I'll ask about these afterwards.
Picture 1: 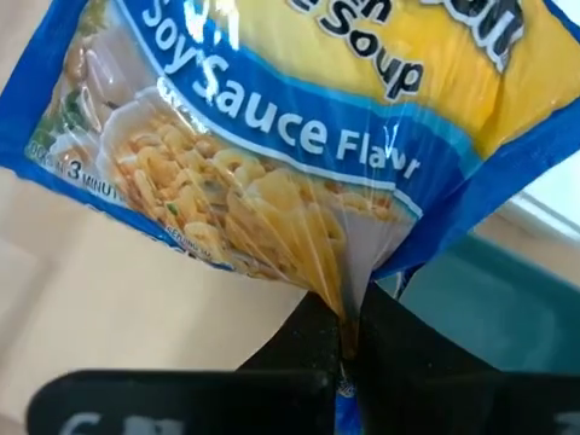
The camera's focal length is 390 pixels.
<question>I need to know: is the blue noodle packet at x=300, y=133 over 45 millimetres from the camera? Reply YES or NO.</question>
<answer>YES</answer>
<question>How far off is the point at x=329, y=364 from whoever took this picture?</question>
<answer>62 millimetres</answer>
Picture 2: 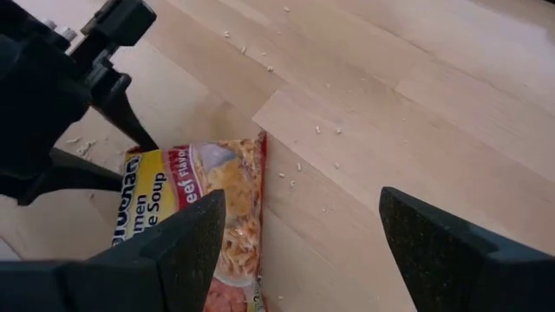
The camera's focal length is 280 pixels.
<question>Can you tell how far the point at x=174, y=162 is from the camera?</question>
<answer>203 millimetres</answer>
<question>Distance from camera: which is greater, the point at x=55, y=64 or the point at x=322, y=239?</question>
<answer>the point at x=322, y=239</answer>
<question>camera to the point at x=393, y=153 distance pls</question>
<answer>218 millimetres</answer>
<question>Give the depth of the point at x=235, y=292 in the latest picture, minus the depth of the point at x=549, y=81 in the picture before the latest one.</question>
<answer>65 millimetres</answer>
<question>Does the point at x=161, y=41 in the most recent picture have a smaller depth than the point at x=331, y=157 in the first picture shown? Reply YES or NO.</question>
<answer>NO</answer>
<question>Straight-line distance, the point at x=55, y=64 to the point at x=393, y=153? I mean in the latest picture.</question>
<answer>217 millimetres</answer>
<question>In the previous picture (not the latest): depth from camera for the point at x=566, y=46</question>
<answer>109 millimetres</answer>
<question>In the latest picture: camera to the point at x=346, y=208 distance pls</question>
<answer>209 millimetres</answer>
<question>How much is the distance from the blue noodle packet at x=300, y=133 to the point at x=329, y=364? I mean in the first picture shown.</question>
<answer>63 millimetres</answer>
